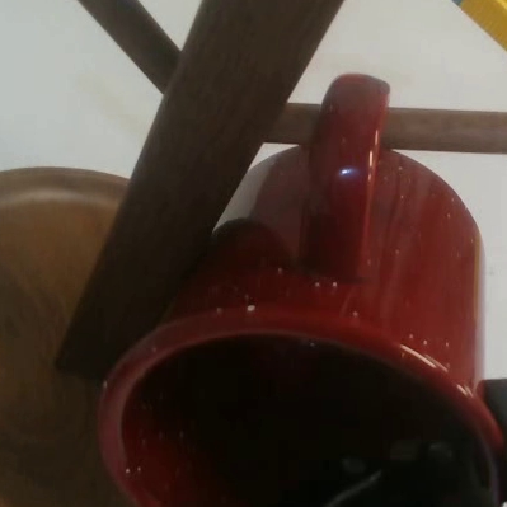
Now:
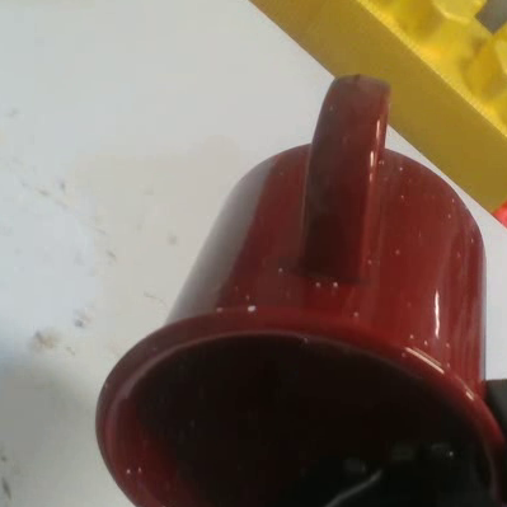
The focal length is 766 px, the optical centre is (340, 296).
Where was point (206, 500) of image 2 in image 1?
moved
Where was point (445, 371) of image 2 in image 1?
moved
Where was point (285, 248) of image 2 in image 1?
moved
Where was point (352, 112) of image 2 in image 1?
moved
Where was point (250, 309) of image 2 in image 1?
moved
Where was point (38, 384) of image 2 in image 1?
hidden
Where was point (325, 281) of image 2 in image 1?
moved
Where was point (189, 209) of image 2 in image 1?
out of view
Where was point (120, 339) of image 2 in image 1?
hidden
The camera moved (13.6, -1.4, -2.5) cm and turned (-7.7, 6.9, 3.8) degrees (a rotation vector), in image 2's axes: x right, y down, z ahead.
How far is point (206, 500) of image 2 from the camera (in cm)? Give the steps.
Match in image 1: it moved, so can't triangulate
Estimated depth: about 19.8 cm
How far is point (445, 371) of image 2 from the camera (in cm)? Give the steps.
Match in image 1: it moved, so can't triangulate
Estimated depth: about 14.6 cm
